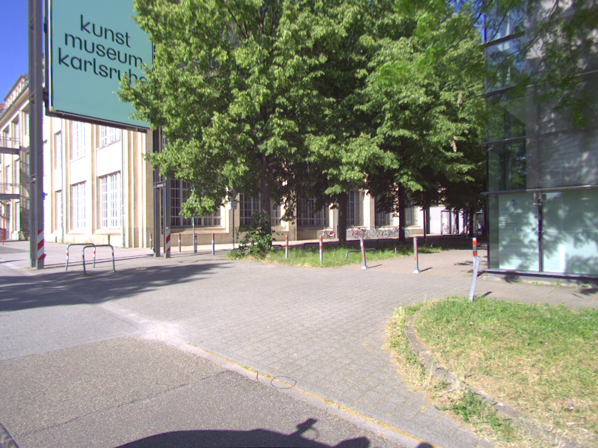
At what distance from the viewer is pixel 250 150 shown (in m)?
13.5

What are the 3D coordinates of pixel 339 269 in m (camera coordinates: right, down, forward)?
(1.21, 1.34, 11.46)

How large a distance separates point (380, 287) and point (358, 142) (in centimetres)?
600

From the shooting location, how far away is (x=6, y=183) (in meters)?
49.1

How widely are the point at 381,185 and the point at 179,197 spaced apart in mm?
12272

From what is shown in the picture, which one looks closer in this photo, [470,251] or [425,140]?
[425,140]

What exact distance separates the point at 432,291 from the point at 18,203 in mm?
52578

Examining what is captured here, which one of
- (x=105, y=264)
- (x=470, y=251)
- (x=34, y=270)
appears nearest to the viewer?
(x=34, y=270)

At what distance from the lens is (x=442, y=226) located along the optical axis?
148ft

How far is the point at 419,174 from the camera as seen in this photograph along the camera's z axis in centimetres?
1509

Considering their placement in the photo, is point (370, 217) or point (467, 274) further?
point (370, 217)

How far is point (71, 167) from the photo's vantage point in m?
28.8

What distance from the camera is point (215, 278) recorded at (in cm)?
1013

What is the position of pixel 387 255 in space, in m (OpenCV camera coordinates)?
(3.58, 1.24, 15.61)

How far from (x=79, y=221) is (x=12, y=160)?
27016 mm

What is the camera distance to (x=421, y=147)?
48.4 feet

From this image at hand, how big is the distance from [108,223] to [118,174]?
11.2ft

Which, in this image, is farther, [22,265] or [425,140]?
[22,265]

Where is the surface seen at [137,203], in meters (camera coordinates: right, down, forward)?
(-9.39, -1.16, 21.02)

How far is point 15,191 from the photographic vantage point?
4503cm

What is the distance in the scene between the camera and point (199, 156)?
10.7 metres

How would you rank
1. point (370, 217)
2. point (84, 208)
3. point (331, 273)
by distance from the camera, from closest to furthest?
1. point (331, 273)
2. point (84, 208)
3. point (370, 217)

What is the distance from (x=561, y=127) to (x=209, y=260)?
38.2 ft
